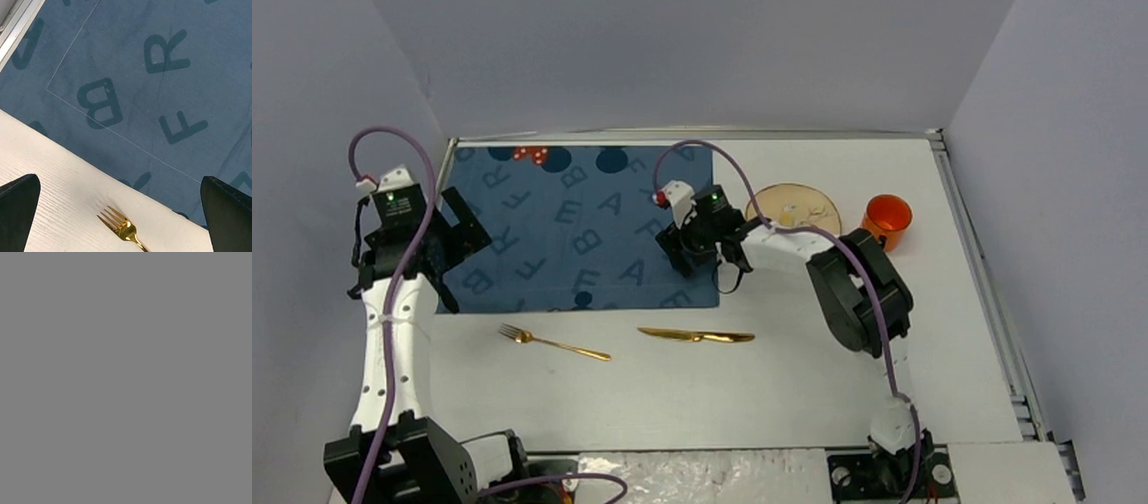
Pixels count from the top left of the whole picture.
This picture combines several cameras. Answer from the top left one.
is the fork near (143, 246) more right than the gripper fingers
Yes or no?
Yes
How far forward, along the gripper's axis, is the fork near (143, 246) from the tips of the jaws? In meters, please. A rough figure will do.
0.04
